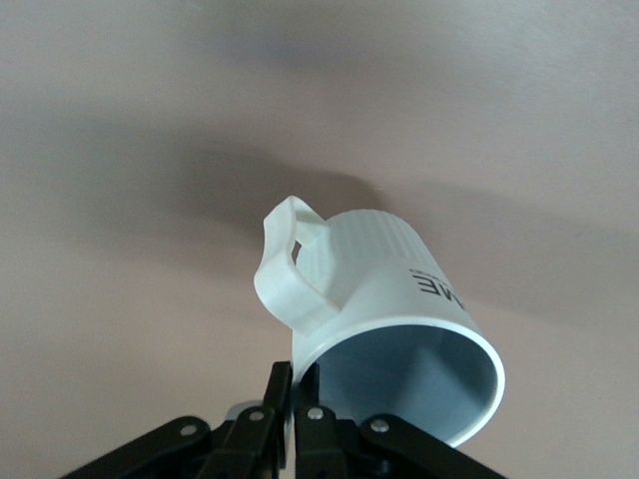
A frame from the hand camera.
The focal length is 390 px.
Need depth of pixel (360, 366) from the camera.
roughly 20.4 centimetres
does the camera sit more than 34 centimetres from the handle at (291, 263)
(yes/no)
no
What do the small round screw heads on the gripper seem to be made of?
Shiny metal
In this picture, how far from the camera is pixel (190, 144)?
roughly 27.2 centimetres
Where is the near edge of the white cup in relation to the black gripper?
Between the gripper's fingers
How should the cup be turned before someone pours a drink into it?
Stand it upright, opening facing up
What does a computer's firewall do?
Blocks unwanted network traffic
Next, the distance between the handle at (291, 263) and pixel (523, 316).
roughly 22.8 centimetres
